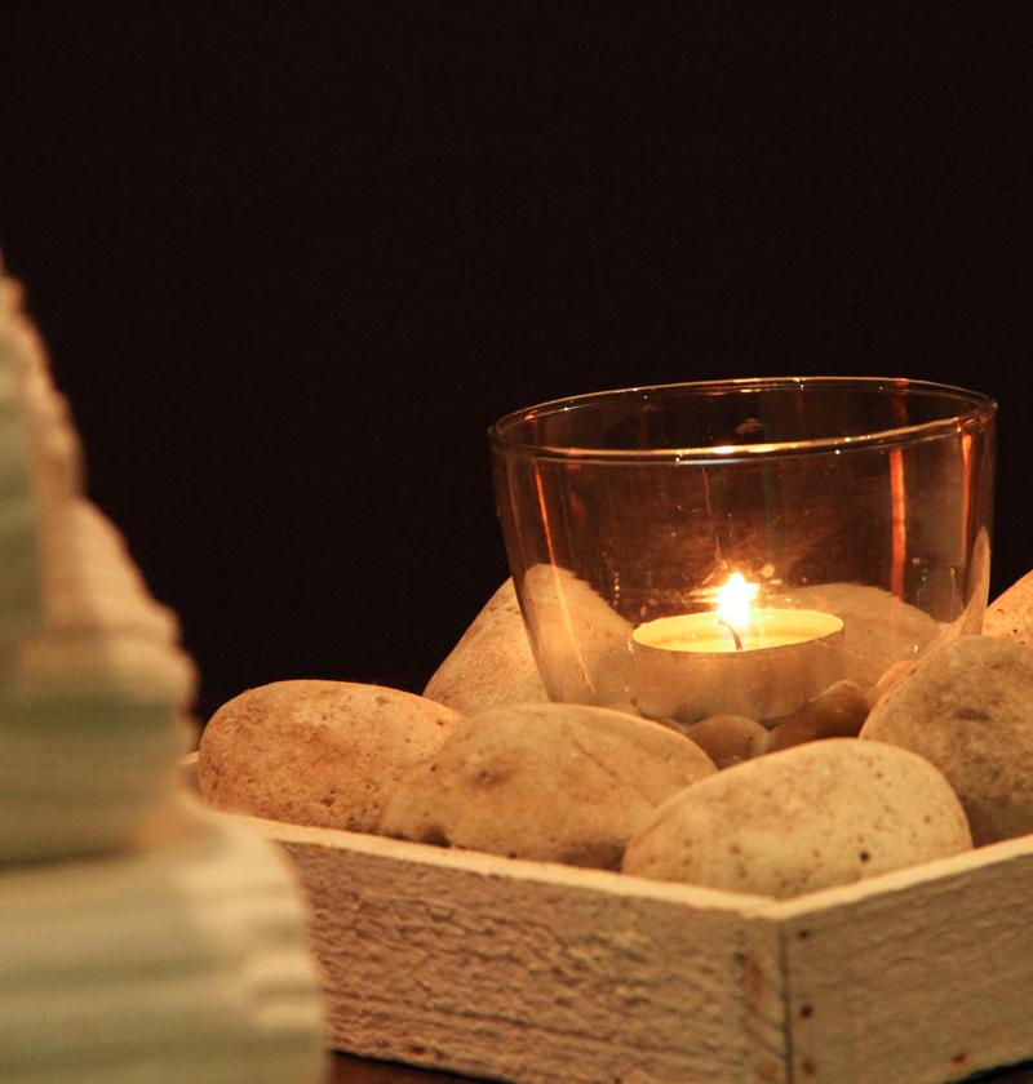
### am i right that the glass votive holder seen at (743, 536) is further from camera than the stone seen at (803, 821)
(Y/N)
Y

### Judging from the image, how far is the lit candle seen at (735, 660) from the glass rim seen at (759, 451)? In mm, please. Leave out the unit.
39

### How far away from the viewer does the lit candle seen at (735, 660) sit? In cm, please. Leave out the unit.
62.3

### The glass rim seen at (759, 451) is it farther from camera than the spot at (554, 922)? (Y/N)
Y

